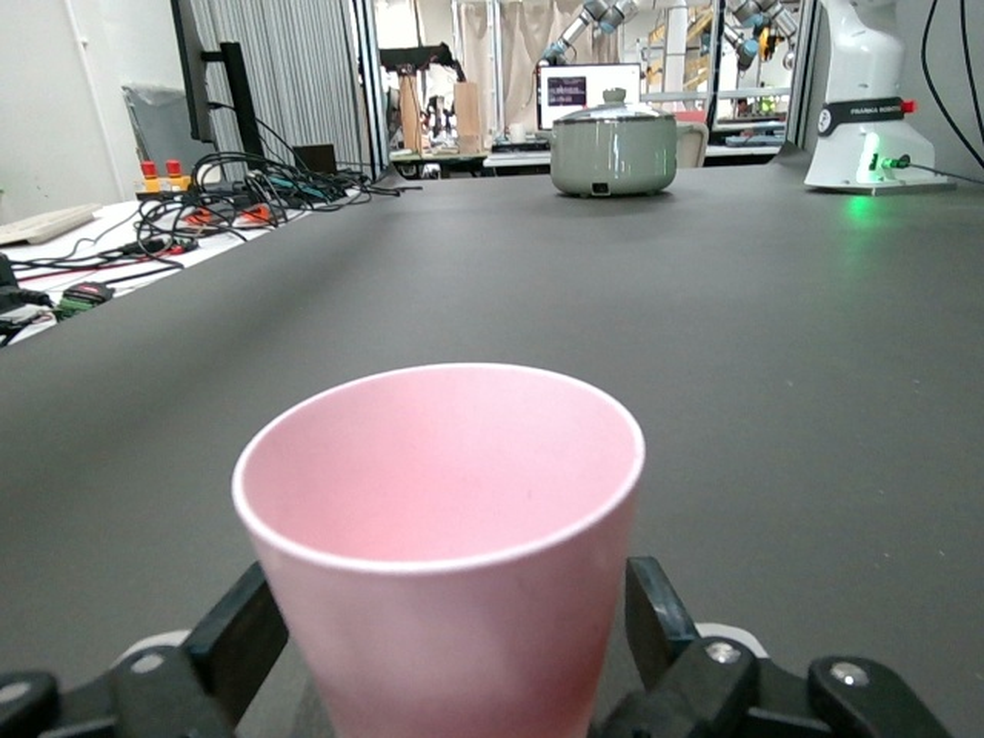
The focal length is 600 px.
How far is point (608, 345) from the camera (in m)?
0.39
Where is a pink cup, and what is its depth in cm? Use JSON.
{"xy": [443, 523], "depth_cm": 15.5}
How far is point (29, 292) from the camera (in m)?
0.53
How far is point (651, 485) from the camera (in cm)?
23.9
